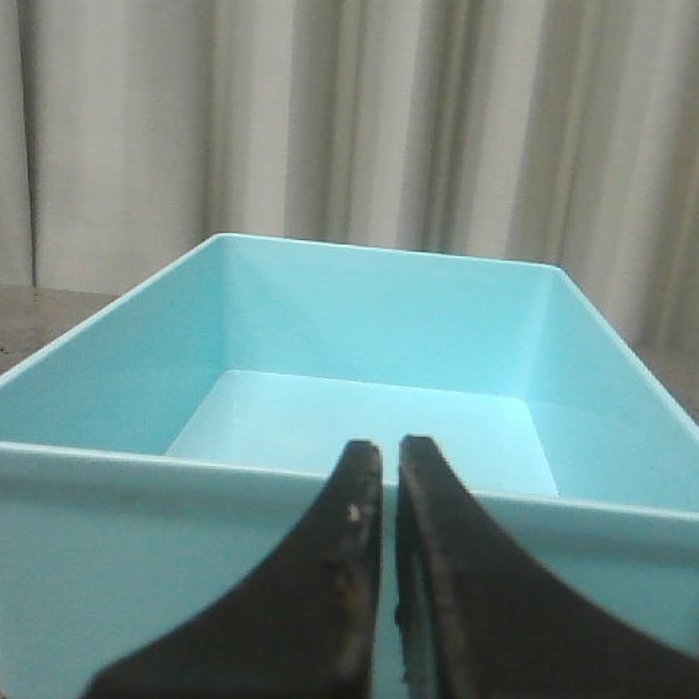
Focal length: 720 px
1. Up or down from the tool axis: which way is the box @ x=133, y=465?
down
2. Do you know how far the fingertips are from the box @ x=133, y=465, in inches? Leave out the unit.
4.3
